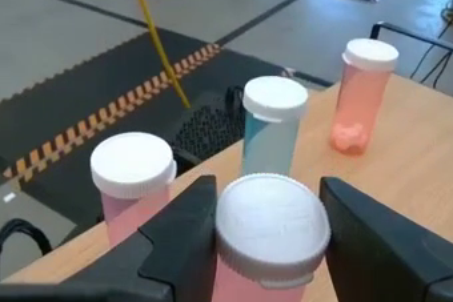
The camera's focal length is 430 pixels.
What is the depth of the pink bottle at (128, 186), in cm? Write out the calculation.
Actual span ≈ 2.5 cm
Edge pixels: (100, 194), (176, 173)
Span in the image = √((176 - 100)² + (194 - 173)²) = 79 px
Distance from the camera = focal length × actual span / span in the image = 430 × 2.5 / 79 = 13.6 cm
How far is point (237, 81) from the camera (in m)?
2.270
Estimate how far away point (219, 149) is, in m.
0.921
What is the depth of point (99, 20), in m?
2.823
